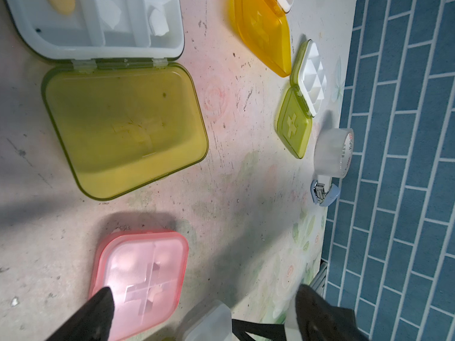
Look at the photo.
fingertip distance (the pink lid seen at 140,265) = 7 cm
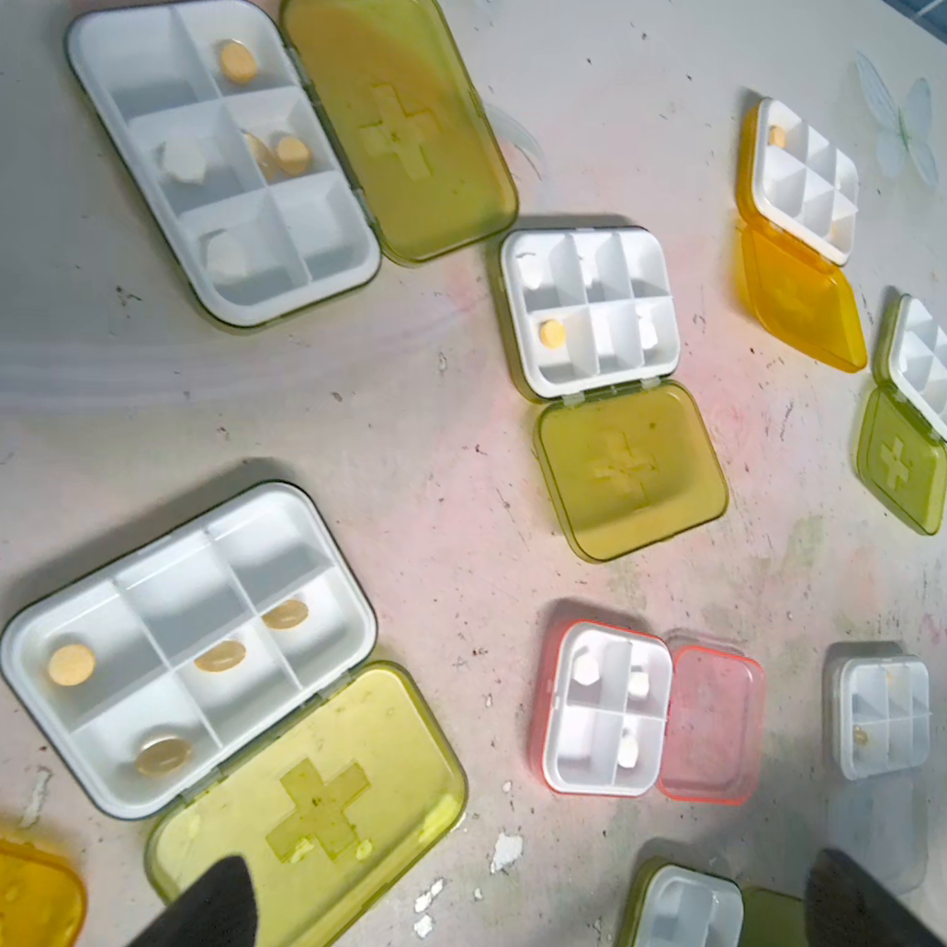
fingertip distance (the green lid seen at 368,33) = 28 cm
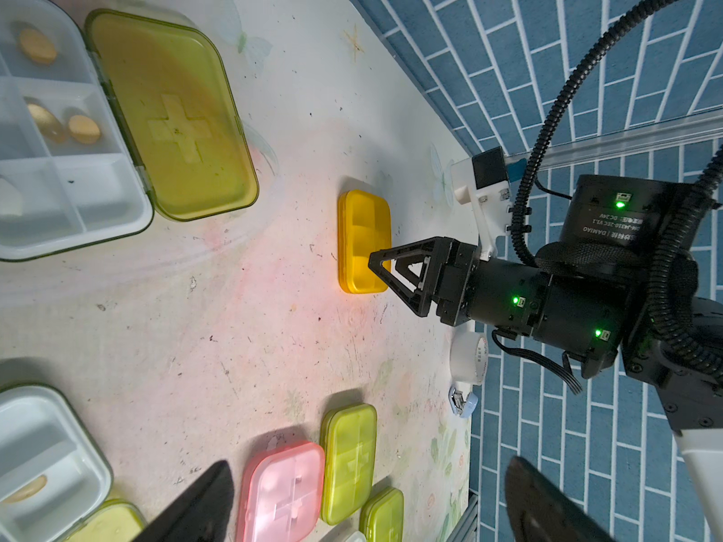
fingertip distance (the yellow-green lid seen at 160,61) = 23 cm
